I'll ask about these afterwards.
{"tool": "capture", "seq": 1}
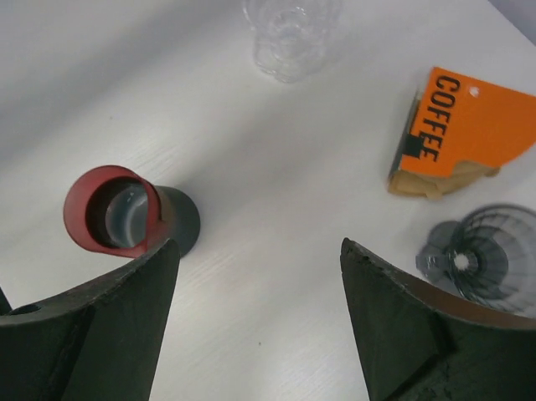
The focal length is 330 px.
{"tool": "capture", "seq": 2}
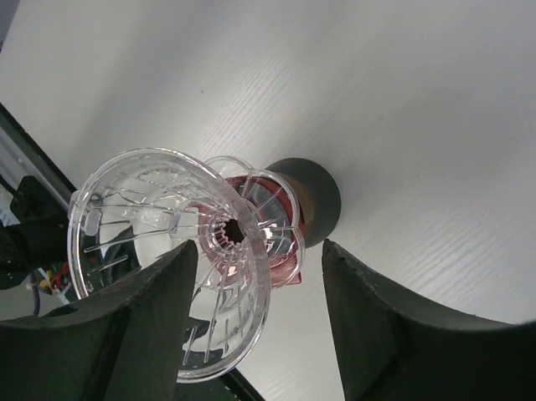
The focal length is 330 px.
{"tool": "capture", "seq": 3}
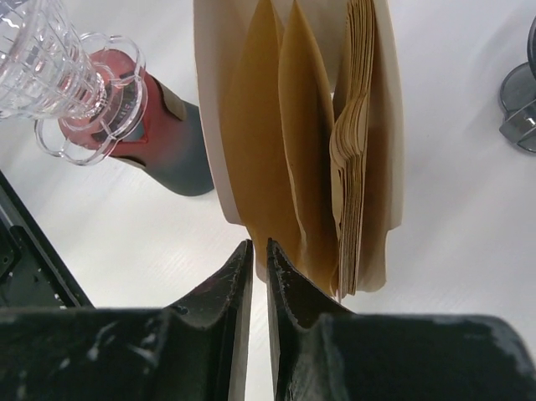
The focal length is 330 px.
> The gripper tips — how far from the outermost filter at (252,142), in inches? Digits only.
1.9
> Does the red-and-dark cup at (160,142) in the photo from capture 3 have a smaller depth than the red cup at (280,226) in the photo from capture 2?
No
